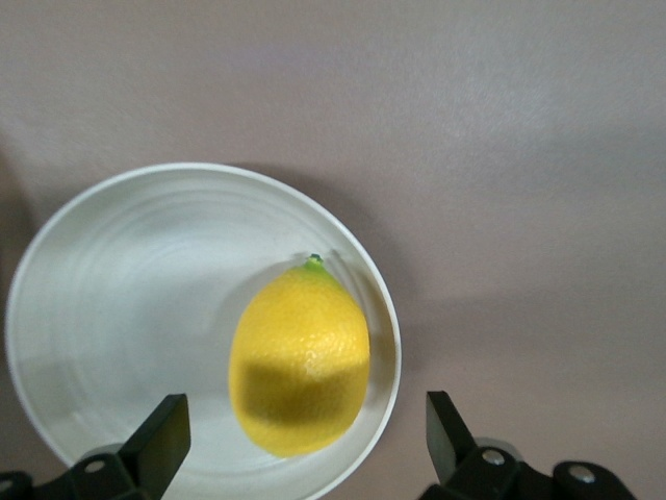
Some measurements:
The end effector points straight at the lemon after shifting 0.004 m to the left and 0.012 m up.
